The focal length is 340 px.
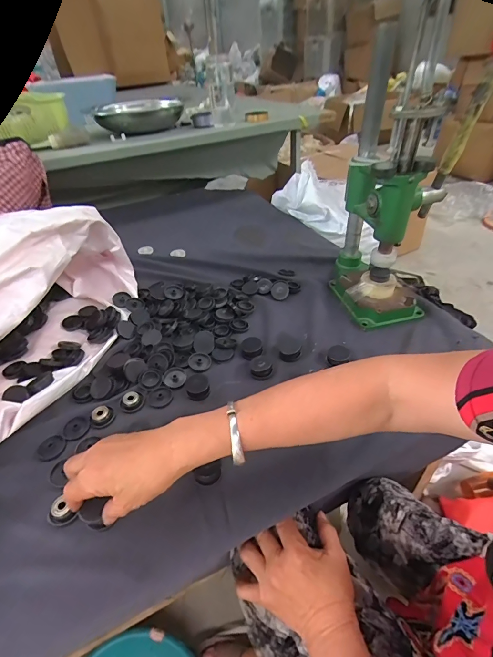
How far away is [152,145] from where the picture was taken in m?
0.910

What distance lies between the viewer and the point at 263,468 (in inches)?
15.42

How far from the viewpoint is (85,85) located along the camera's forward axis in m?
1.215

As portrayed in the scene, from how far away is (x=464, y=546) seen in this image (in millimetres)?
416

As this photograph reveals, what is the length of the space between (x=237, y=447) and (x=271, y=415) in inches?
1.70

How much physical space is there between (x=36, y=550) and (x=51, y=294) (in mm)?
450

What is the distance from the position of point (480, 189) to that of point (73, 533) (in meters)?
2.766

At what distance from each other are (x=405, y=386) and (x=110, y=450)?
0.274m

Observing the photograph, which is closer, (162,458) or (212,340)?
(162,458)

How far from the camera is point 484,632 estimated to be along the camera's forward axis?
0.976 feet

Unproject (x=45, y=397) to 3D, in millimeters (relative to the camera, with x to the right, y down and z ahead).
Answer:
(-261, 89, 440)

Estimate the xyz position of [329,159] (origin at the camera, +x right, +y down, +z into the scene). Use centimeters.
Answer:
(44.1, -89.9, 181.0)

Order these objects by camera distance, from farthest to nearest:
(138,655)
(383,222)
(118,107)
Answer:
(118,107) > (138,655) > (383,222)

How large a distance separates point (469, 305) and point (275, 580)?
1.425 m

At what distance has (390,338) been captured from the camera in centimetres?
54.6

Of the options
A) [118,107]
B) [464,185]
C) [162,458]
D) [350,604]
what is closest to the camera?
[162,458]

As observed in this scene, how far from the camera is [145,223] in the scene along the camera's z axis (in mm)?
1091

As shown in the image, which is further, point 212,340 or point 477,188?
point 477,188

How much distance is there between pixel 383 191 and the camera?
488 millimetres

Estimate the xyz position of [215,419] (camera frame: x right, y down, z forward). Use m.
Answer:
(-0.030, 0.087, 0.325)

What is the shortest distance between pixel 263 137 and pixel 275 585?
3.590ft

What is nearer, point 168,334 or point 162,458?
point 162,458

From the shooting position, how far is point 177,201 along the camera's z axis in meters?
1.104
